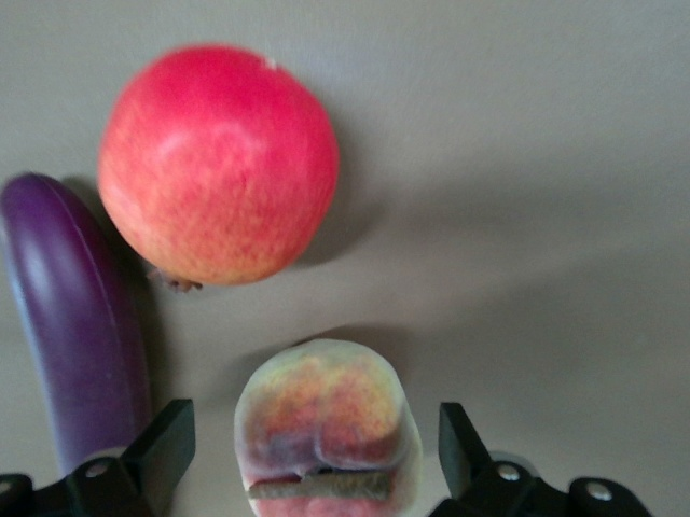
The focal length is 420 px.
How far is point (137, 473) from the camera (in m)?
0.11
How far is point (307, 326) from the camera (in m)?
0.20
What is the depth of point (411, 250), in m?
0.18
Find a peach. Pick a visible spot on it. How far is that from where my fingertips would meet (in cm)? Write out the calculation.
Where the fingertips would meet: at (320, 411), depth ~ 16.4 cm
Peach: at (329, 444), depth ~ 13.9 cm
Forward = object depth - fingertip depth = 13.9 - 16.4 = -2.5 cm
Right of the fingertips ~ 0.5 cm
Down from the fingertips ~ 0.2 cm
Distance = sqrt(forward**2 + right**2 + down**2) = sqrt((-2.5)**2 + 0.5**2 + 0.2**2) = 2.6 cm
